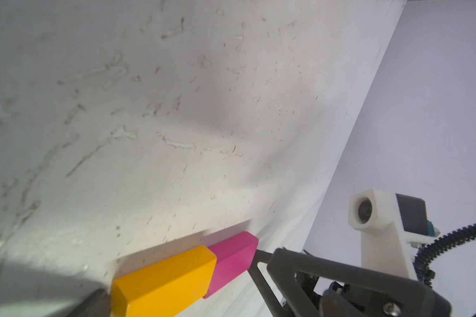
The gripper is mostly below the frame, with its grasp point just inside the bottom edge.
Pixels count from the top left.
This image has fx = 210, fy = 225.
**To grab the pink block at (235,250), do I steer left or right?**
right

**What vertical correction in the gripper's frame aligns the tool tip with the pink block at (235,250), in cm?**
down by 2.5 cm

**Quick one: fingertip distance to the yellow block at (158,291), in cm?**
2.8 cm

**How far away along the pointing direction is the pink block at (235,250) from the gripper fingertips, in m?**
0.056 m

